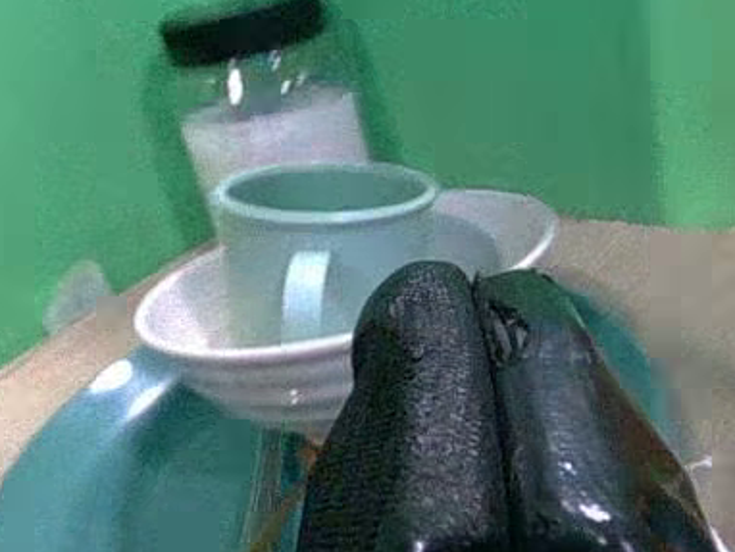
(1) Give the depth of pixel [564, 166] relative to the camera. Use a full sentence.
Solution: From where the picture was taken, pixel [564, 166] is about 41.4 centimetres away.
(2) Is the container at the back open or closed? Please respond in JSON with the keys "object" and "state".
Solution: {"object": "container at the back", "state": "closed"}
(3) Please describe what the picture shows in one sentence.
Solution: A black gripper is positioned in front of a mug resting in a white bowl on a teal plate, with a lidded jar standing behind them against a green backdrop.
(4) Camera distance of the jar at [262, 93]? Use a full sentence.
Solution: The z-distance from the camera to the jar at [262, 93] is 40.8 centimetres.
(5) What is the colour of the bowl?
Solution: White.
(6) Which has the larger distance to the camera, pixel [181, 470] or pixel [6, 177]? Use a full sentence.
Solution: When pixel [181, 470] and pixel [6, 177] are compared by camera distance, the farther is pixel [6, 177].
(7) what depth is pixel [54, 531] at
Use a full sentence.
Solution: The camera sees pixel [54, 531] at a depth of 26.6 centimetres.
